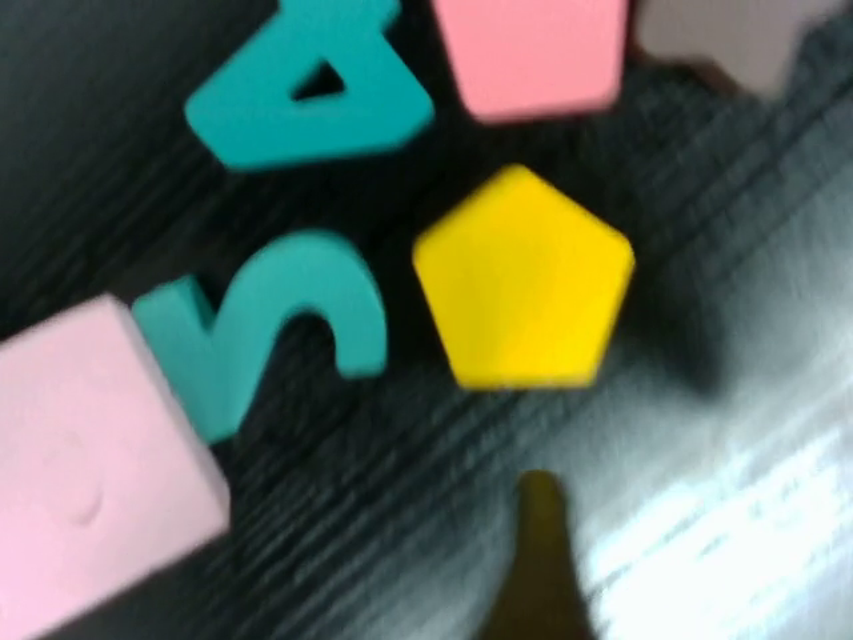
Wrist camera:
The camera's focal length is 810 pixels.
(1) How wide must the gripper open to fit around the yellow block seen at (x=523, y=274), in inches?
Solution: Just about 1.4 inches.
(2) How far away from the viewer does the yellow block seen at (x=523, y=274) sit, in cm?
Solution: Approximately 13.0 centimeters.
